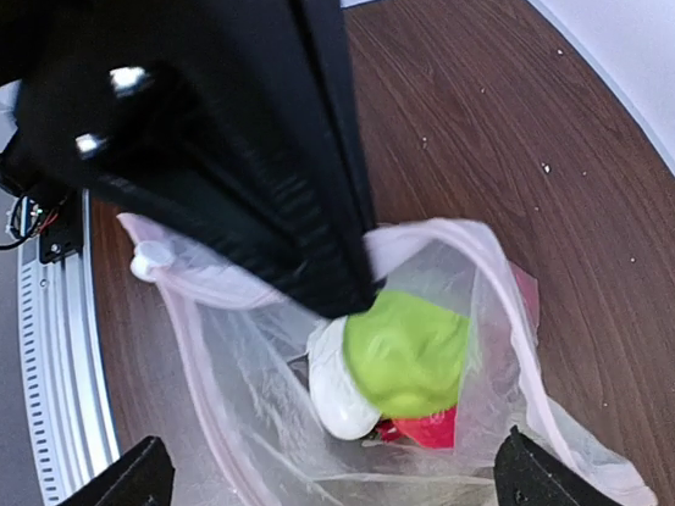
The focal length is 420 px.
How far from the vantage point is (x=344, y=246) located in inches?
2.96

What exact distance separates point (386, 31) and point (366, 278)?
539mm

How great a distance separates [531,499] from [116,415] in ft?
1.338

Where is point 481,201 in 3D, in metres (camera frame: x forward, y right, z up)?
(0.405, 0.148, 0.052)

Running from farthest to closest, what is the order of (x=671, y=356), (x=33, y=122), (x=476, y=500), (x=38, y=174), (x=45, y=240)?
(x=45, y=240) → (x=38, y=174) → (x=671, y=356) → (x=476, y=500) → (x=33, y=122)

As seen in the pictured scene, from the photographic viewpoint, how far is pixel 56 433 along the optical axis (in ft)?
1.163

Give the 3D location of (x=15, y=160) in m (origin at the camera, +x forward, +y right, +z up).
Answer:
(0.346, -0.349, 0.099)

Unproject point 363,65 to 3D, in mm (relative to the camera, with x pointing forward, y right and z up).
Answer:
(494, 34, 240)

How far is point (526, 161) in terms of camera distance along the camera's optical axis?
418 mm

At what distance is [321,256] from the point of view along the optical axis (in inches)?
3.02

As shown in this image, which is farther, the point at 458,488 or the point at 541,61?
the point at 541,61

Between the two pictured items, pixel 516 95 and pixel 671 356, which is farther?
pixel 516 95

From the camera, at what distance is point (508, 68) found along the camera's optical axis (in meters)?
0.472

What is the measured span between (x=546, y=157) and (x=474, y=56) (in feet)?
0.571

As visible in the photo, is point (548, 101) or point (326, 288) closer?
point (326, 288)

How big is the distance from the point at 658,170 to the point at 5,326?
2.781 ft

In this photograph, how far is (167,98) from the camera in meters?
0.071

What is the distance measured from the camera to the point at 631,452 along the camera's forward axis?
29.4cm

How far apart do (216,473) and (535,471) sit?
341mm

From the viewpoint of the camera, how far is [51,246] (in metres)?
0.432

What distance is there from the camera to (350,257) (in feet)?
0.253

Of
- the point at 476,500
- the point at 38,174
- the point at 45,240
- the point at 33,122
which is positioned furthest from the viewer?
the point at 45,240
